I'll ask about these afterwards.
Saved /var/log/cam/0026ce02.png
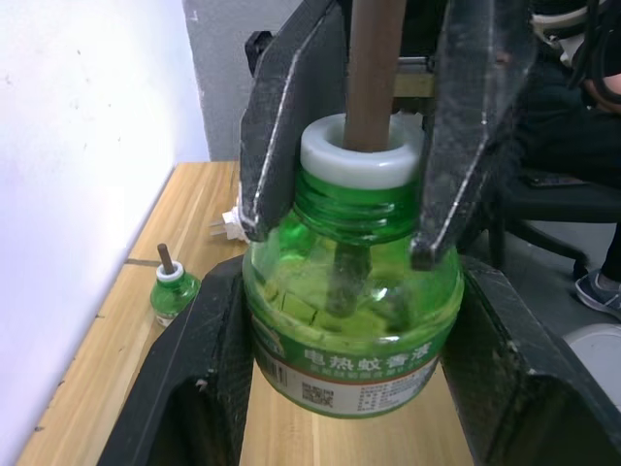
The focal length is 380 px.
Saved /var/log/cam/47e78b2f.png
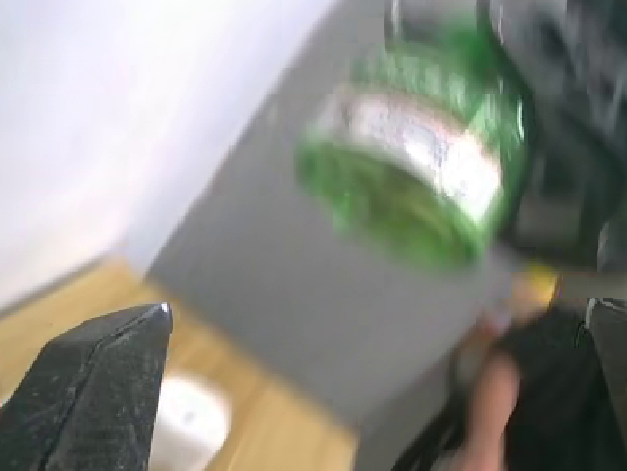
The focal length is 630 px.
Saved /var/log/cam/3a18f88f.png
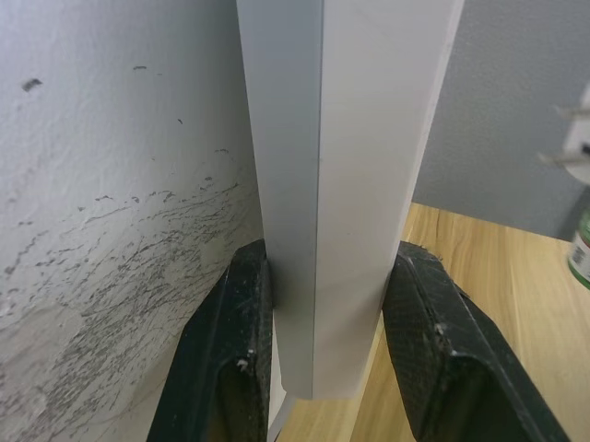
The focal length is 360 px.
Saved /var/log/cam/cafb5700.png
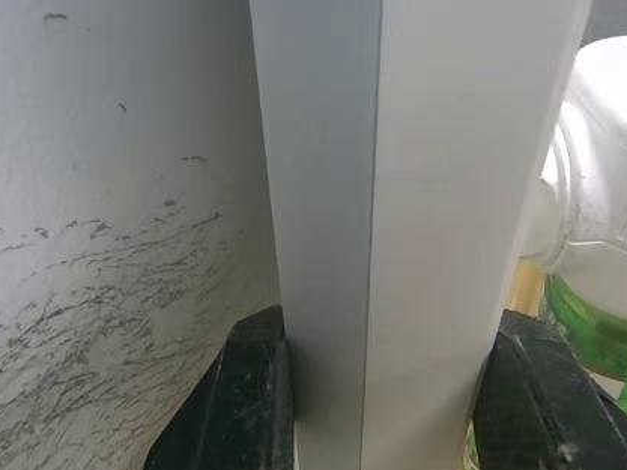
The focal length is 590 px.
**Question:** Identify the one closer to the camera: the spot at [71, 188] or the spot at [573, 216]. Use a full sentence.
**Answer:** When the spot at [71, 188] and the spot at [573, 216] are compared by distance to the camera, the closer is the spot at [71, 188].

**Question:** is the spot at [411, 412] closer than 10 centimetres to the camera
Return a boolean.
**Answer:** True

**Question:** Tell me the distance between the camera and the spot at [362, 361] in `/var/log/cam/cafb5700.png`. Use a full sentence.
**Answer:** From the look of it, the spot at [362, 361] in `/var/log/cam/cafb5700.png` is 7.6 centimetres from the camera.

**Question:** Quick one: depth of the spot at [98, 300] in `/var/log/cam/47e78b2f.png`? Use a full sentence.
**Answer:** The distance between the lens and the spot at [98, 300] in `/var/log/cam/47e78b2f.png` is 52.3 centimetres.

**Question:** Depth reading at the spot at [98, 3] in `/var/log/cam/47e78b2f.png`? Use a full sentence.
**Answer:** Looking through the camera, the spot at [98, 3] in `/var/log/cam/47e78b2f.png` is about 29.3 centimetres away.

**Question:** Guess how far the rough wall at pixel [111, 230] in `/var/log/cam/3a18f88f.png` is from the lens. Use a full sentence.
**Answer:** The estimated depth of the rough wall at pixel [111, 230] in `/var/log/cam/3a18f88f.png` from the camera is 7.7 centimetres.

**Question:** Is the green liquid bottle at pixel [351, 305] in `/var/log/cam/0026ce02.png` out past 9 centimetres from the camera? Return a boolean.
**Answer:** False

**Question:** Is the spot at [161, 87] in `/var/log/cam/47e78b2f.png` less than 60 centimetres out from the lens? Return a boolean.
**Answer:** True

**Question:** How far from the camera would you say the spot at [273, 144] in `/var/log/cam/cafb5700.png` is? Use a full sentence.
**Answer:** In camera coordinates, the spot at [273, 144] in `/var/log/cam/cafb5700.png` has a depth of 6.4 centimetres.

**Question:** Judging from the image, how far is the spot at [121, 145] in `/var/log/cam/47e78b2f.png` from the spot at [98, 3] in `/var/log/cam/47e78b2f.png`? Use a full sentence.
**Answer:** The actual distance between the spot at [121, 145] in `/var/log/cam/47e78b2f.png` and the spot at [98, 3] in `/var/log/cam/47e78b2f.png` is close to 15.1 centimetres.

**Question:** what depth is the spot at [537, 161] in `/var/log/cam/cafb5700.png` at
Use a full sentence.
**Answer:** Measured from the camera, the spot at [537, 161] in `/var/log/cam/cafb5700.png` is 6.1 centimetres away.

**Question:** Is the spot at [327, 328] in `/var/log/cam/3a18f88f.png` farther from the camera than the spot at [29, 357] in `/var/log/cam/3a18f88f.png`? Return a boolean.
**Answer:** True

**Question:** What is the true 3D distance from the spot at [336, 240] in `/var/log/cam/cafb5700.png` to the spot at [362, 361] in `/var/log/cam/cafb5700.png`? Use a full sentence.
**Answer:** From the spot at [336, 240] in `/var/log/cam/cafb5700.png` to the spot at [362, 361] in `/var/log/cam/cafb5700.png` it is 1.9 centimetres.

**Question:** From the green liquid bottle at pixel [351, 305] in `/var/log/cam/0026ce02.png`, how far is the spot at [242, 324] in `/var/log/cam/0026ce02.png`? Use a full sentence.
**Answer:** Measured point to point, the green liquid bottle at pixel [351, 305] in `/var/log/cam/0026ce02.png` and the spot at [242, 324] in `/var/log/cam/0026ce02.png` are 2.3 centimetres apart.

